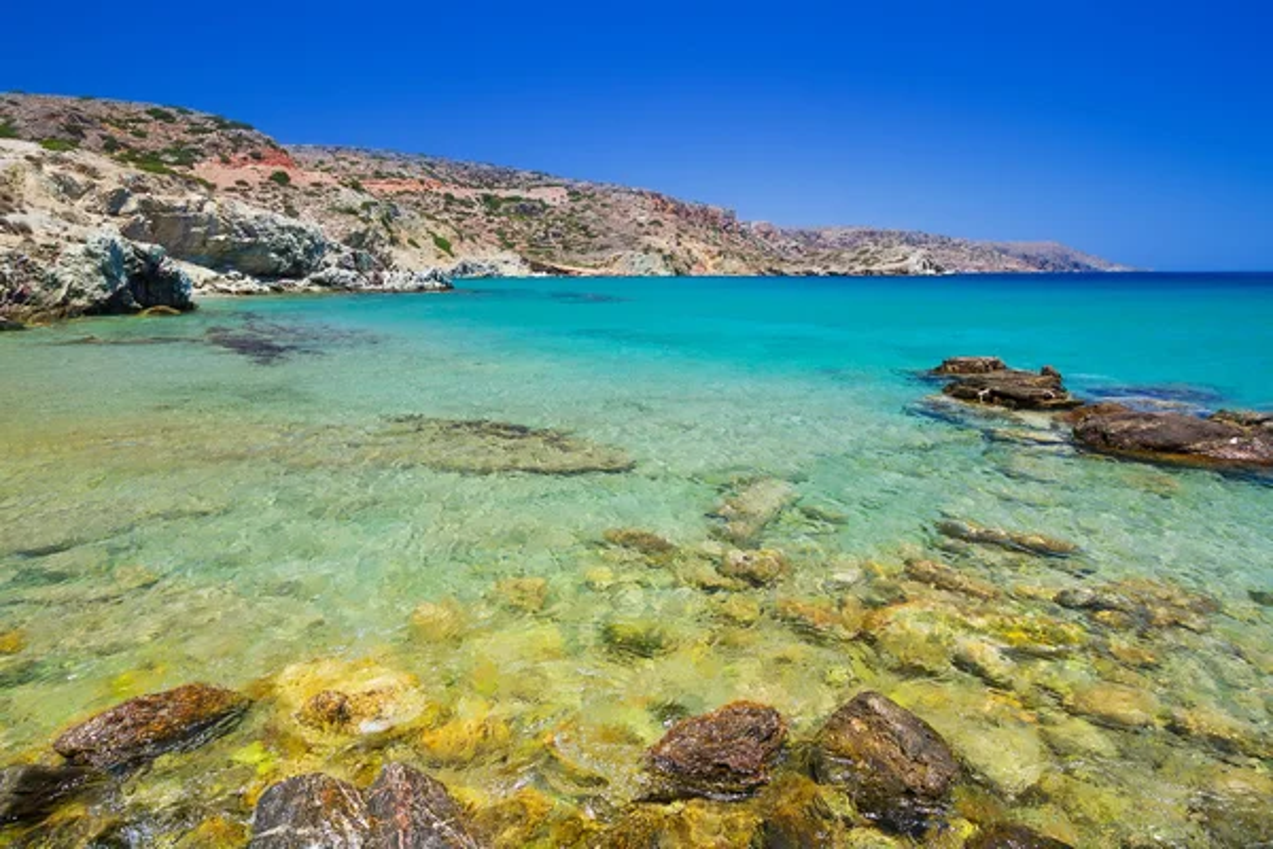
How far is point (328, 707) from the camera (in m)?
4.266
